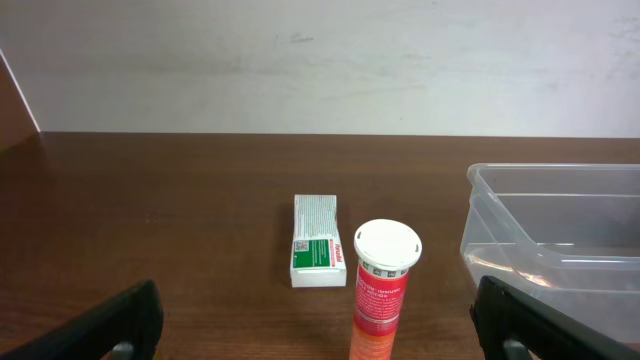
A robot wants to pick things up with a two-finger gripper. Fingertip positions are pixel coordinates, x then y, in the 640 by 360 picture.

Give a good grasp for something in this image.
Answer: [[284, 243], [346, 241]]

